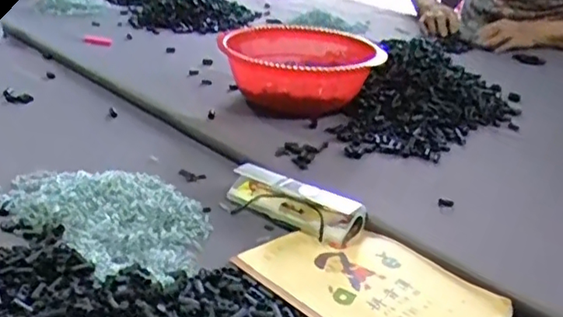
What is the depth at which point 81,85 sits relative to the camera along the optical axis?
96.8 centimetres

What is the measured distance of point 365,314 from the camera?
0.496 meters

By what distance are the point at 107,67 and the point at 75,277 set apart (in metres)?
0.606

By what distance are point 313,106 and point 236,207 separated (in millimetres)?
246

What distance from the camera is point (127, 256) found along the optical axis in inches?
21.88

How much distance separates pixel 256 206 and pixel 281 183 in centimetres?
3.7

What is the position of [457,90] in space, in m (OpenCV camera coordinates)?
(0.272, -0.105, 0.917)

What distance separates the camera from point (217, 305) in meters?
0.493

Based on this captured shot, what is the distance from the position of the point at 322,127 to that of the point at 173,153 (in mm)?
210

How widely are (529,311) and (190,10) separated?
100.9 centimetres

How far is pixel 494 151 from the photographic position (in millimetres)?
879

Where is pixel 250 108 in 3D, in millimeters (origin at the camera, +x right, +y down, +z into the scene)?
(-46, -76, 898)

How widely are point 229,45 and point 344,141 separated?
23.0 centimetres

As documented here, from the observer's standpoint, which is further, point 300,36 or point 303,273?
point 300,36

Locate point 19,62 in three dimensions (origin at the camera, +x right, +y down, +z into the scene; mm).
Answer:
(-474, -174, 1077)

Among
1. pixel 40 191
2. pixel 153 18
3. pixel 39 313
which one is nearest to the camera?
pixel 39 313

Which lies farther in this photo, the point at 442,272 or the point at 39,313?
the point at 442,272

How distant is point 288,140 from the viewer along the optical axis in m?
0.781

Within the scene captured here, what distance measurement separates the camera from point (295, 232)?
607mm

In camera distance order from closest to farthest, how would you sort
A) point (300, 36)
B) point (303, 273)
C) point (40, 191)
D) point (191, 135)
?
point (303, 273)
point (40, 191)
point (191, 135)
point (300, 36)

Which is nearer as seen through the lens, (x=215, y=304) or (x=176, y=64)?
(x=215, y=304)

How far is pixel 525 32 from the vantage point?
4.043 feet

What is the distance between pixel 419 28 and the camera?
1.439 m
